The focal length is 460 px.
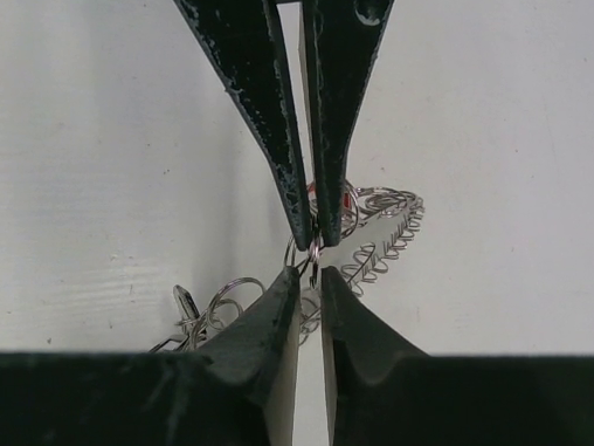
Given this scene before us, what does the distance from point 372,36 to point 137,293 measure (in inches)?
8.07

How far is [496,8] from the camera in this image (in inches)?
16.63

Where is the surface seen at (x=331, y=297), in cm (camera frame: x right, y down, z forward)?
(0.9, 1.9, 11.4)

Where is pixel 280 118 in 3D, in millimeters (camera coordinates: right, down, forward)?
(-4, -25, 109)

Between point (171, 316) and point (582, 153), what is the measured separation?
402mm

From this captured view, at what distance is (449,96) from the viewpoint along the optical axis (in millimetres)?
375

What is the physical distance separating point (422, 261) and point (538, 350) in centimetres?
12.6

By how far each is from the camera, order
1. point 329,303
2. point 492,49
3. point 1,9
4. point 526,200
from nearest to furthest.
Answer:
1. point 329,303
2. point 1,9
3. point 526,200
4. point 492,49

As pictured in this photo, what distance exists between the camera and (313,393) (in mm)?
278

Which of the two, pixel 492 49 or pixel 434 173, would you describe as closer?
pixel 434 173

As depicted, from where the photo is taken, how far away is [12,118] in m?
0.249

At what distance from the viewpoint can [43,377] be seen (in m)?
0.034

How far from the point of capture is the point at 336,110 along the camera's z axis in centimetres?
10.9

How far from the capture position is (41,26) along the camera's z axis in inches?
10.44

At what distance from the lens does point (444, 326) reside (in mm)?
324

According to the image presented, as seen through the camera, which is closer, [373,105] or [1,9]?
[1,9]

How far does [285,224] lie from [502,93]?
24.8cm

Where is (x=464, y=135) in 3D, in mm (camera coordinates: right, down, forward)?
(139, -73, 372)

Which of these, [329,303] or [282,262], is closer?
[329,303]

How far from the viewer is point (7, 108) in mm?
250

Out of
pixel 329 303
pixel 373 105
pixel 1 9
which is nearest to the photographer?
pixel 329 303

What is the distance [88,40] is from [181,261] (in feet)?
0.470

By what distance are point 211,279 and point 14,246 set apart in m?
0.102
